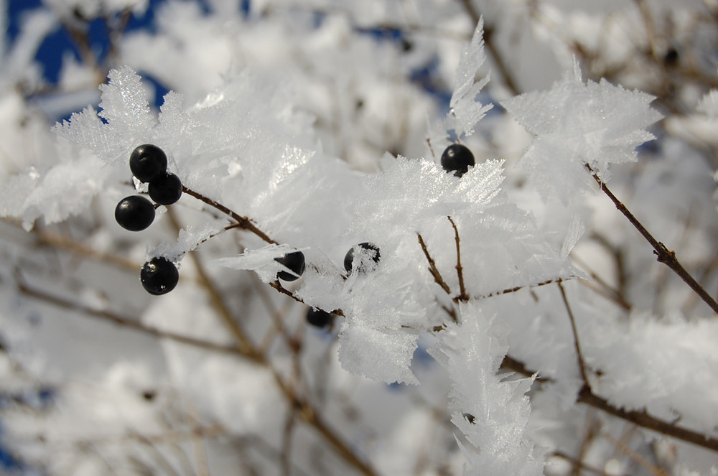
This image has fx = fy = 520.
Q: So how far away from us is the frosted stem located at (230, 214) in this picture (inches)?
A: 4.0 inches
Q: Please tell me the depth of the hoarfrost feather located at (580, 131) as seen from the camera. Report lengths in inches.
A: 4.0 inches
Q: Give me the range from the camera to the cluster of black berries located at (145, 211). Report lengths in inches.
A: 3.8 inches
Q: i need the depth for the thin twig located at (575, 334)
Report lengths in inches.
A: 4.5 inches
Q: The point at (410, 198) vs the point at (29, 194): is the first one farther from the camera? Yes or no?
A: no
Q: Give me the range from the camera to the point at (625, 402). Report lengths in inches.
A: 4.8 inches
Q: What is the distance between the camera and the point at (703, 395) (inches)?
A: 5.0 inches
